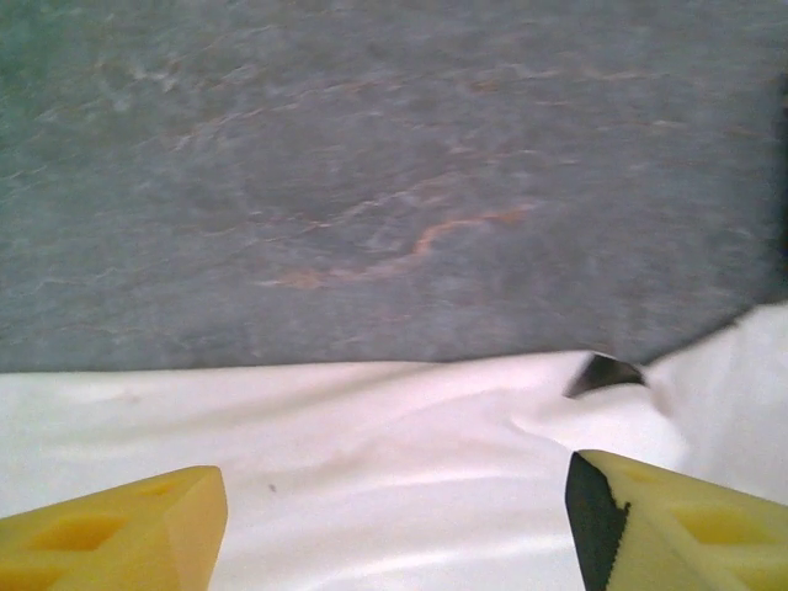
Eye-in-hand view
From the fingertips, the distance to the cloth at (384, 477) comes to 17.9 centimeters.
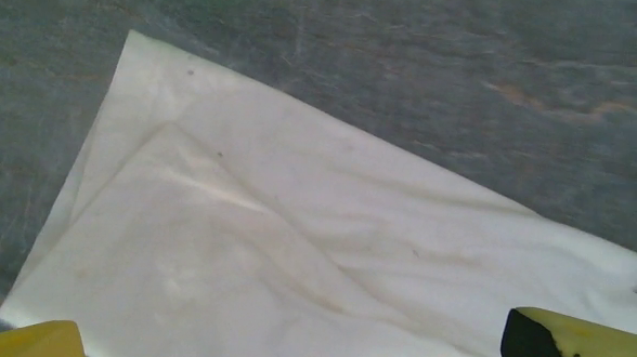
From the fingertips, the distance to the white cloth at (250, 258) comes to 16.2 centimeters.
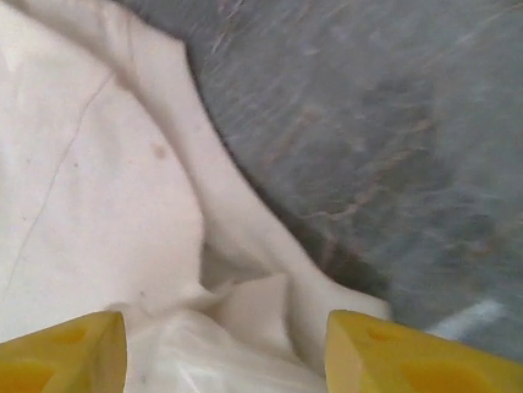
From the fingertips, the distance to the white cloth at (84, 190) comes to 15.2 centimeters.
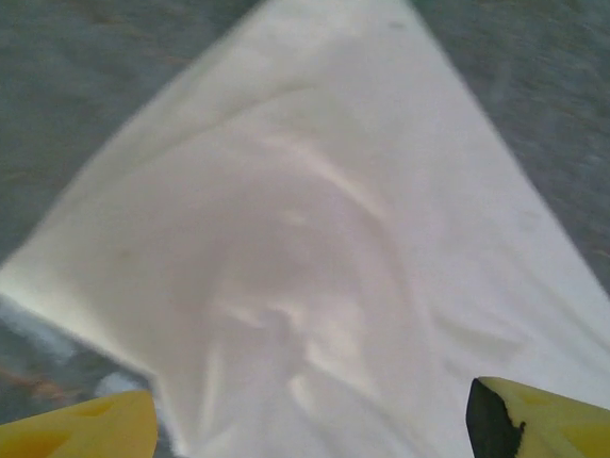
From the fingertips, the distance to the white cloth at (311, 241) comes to 8.2 centimeters.
